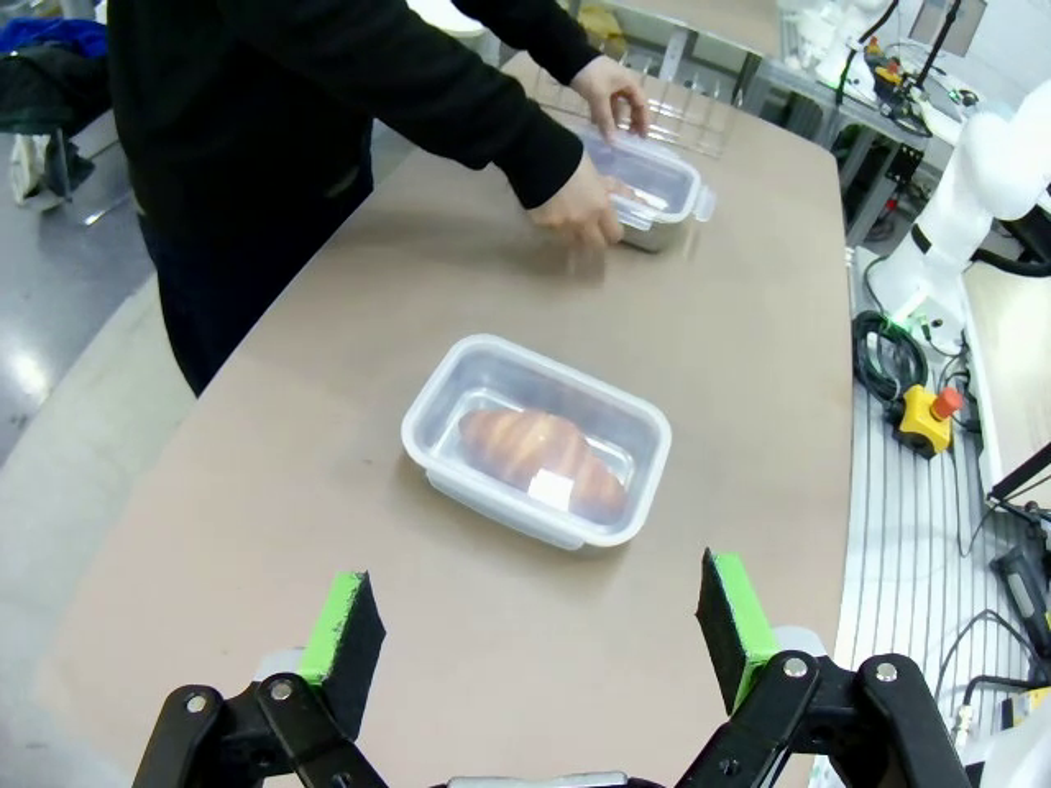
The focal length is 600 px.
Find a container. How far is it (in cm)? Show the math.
Position in the image: (575, 422)
Endpoints: (420, 394), (653, 497)
Size in pixels = √((653 - 420)² + (497 - 394)²) = 255 px
Physical size ≈ 19.7 cm
Distance from the camera = focal length × physical size / size in pixels = 600 × 19.7 / 255 = 46.4 cm
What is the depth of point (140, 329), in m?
1.565
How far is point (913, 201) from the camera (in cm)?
217.3
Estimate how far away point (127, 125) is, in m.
0.450
